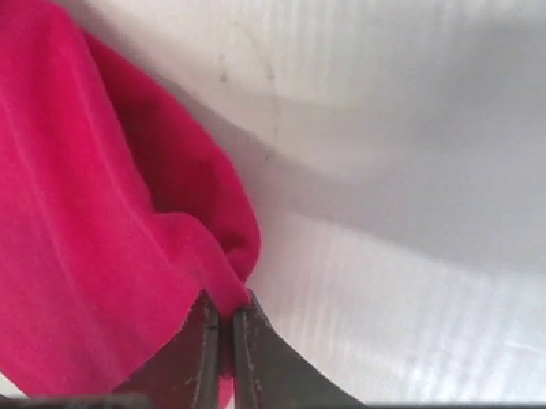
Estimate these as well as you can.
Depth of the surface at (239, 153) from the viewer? 7.0 inches
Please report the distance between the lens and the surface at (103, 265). 7.9 inches
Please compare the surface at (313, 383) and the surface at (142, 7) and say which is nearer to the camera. the surface at (313, 383)
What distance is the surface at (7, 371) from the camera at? 10.8 inches
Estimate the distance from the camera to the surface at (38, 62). 7.1 inches
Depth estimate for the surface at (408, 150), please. 6.0 inches
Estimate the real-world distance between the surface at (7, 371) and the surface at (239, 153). 7.8 inches
